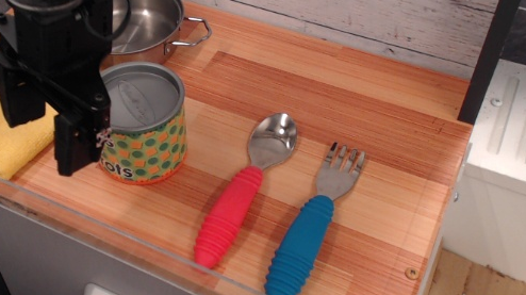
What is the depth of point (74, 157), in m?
0.36
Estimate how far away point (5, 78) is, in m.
0.38
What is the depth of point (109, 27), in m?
0.36
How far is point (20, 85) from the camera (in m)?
0.40
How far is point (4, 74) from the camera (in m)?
0.38
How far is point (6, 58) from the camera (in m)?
0.38
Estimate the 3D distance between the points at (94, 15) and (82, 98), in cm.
4.6
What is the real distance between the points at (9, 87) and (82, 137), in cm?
6.7
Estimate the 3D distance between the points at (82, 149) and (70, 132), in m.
0.03
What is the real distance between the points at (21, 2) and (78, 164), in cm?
10.7
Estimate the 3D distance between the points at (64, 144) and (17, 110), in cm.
6.6
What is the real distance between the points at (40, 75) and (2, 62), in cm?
4.4
